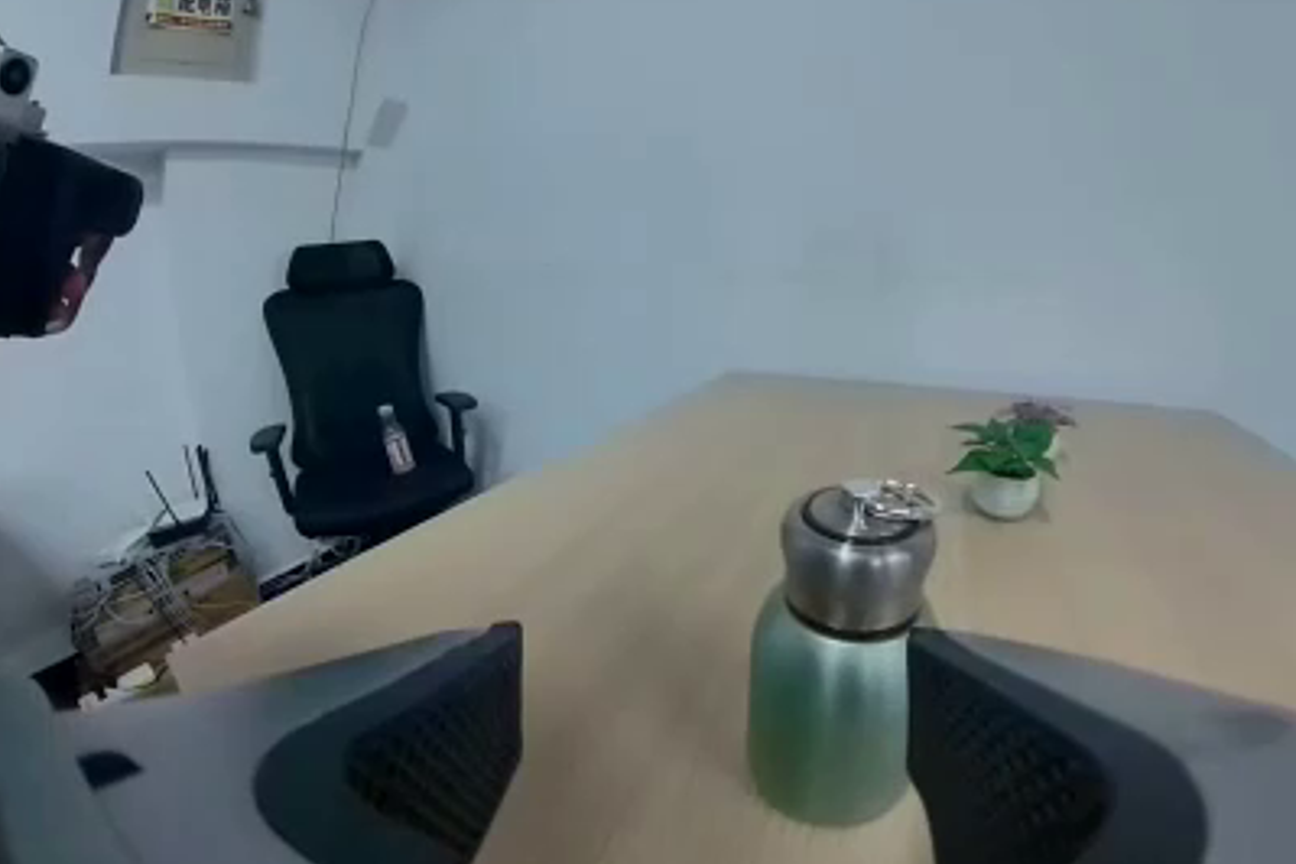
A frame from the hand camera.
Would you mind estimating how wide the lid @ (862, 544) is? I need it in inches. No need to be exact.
2
